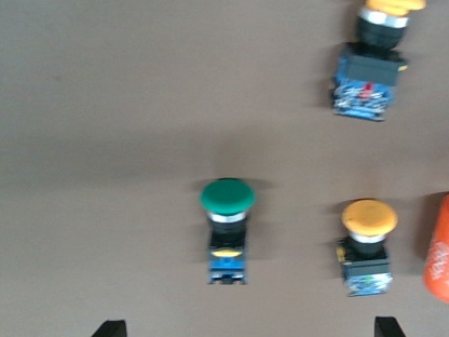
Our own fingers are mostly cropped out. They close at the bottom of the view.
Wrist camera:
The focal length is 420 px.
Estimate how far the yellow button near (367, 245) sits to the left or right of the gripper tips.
That's 0.077 m to the right.
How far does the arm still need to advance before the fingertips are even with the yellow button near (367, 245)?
Something like 0.155 m.
